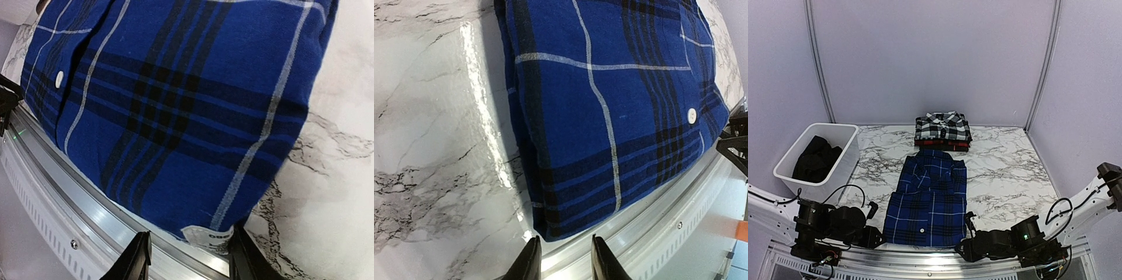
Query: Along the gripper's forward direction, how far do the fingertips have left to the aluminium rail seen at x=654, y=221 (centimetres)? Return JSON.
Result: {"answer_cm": 6.6}
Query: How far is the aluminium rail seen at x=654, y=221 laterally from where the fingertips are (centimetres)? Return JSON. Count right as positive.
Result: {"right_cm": 9.1}
